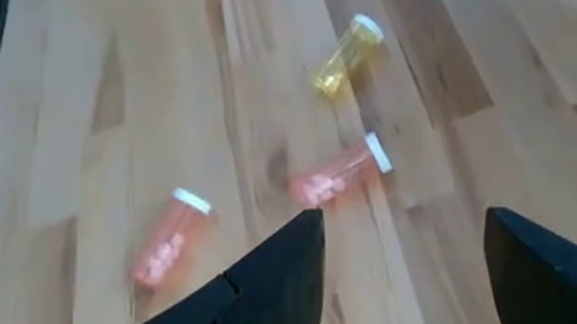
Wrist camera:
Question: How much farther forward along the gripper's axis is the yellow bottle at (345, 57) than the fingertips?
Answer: I'd say 27.7 centimetres.

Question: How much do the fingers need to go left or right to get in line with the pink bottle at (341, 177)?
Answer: 2.7 centimetres left, approximately.

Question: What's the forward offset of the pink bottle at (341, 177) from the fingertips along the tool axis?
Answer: Approx. 20.9 centimetres.

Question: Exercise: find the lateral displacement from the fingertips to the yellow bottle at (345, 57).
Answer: Roughly 2.6 centimetres left.

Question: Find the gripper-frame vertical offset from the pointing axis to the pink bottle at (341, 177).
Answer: Move 8.5 centimetres down.

